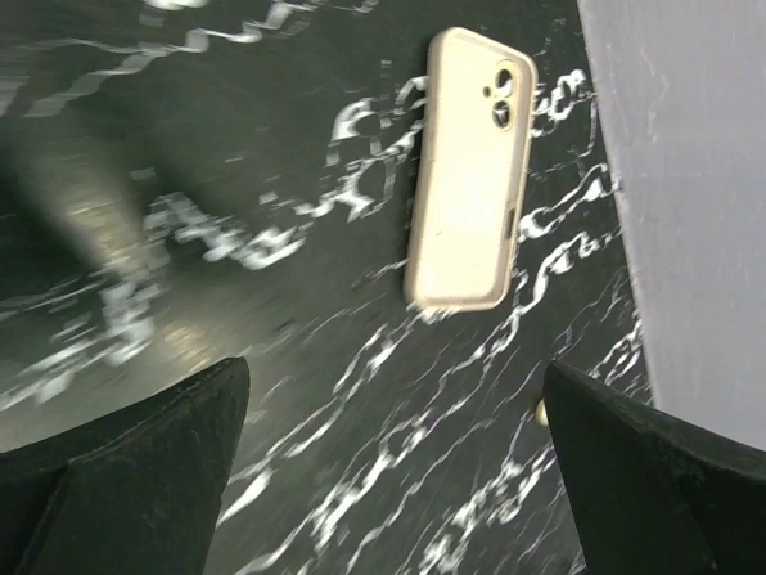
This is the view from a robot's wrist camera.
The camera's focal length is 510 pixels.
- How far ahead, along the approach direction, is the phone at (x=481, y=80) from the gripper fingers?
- 203 millimeters
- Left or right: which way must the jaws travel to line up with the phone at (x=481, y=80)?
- right
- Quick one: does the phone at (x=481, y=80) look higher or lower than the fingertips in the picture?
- higher
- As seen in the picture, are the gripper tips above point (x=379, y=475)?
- yes
